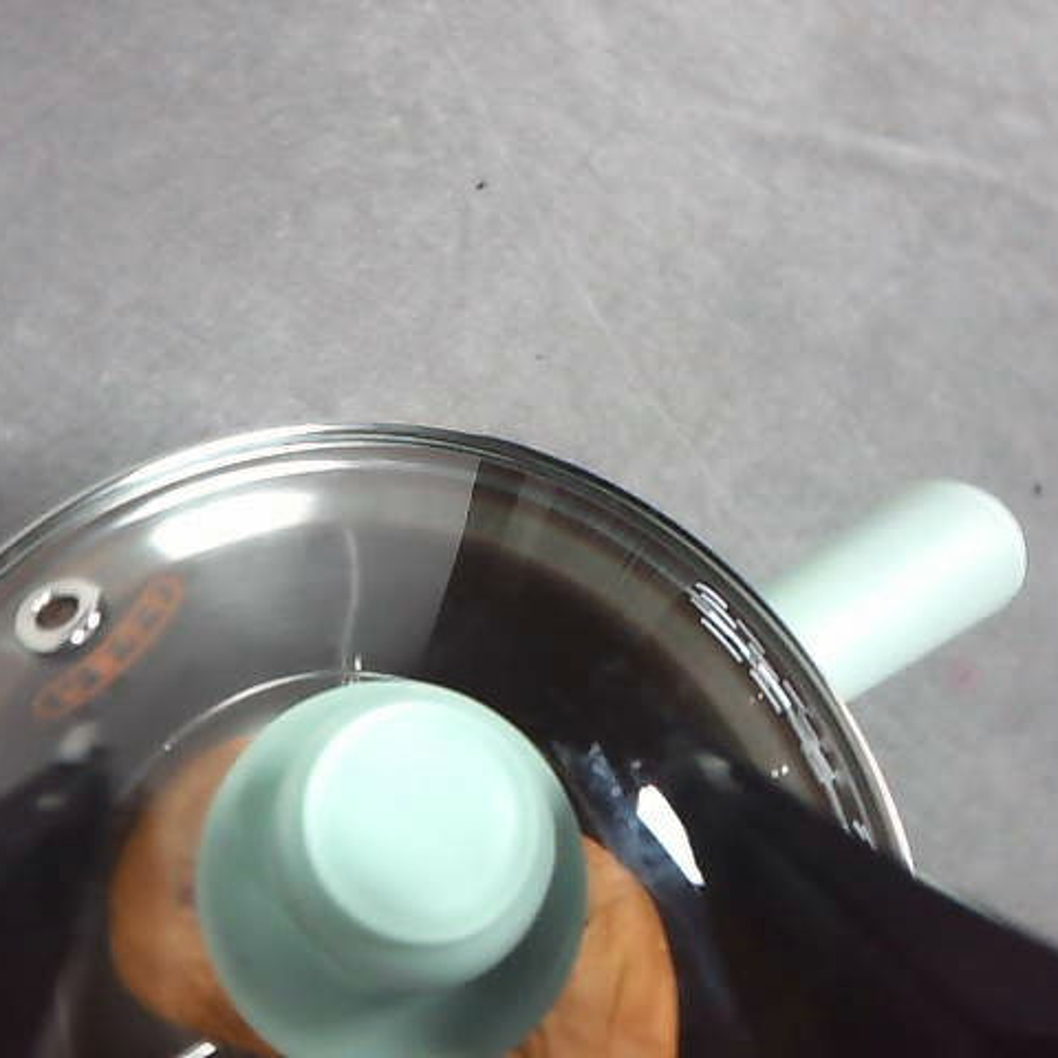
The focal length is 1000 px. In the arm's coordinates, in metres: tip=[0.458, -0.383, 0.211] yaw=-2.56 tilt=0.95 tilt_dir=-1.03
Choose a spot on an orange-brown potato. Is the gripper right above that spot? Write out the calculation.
Orange-brown potato: pixel (618, 970)
Going straight down, the gripper lands at: (401, 770)
Offset right in the picture ≈ 0.034 m
Offset up in the picture ≈ -0.016 m
Picture right, in the arm's axes = (cos(yaw), sin(yaw)) = (cos(-2.56), sin(-2.56)) = (-0.836, -0.549)
Picture up, in the arm's axes = (-sin(yaw), cos(yaw)) = (0.549, -0.836)
Move = offset right × picture right + offset up × picture up = 0.034 × (-0.836, -0.549) + (-0.016) × (0.549, -0.836) = (-0.037, -0.005) m
Target = tip + move = (0.458, -0.383) + (-0.037, -0.005) = (0.421, -0.388) m
Distance to move = √((-0.037)² + (-0.005)²) = 0.037 m
Lined up (within 0.02 m)? 0.037 ≥ 0.02, so no
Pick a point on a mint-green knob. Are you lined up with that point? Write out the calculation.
Mint-green knob: pixel (413, 829)
Going straight down, the gripper lands at: (401, 770)
Offset right in the picture ≈ 0.000 m
Offset up in the picture ≈ -0.012 m
Picture right, in the arm's axes = (cos(yaw), sin(yaw)) = (cos(-2.56), sin(-2.56)) = (-0.836, -0.549)
Picture up, in the arm's axes = (-sin(yaw), cos(yaw)) = (0.549, -0.836)
Move = offset right × picture right + offset up × picture up = 0.000 × (-0.836, -0.549) + (-0.012) × (0.549, -0.836) = (-0.007, 0.010) m
Target = tip + move = (0.458, -0.383) + (-0.007, 0.010) = (0.451, -0.373) m
Distance to move = √((-0.007)² + 0.010²) = 0.012 m
Lined up (within 0.02 m)? 0.012 < 0.02, so yes
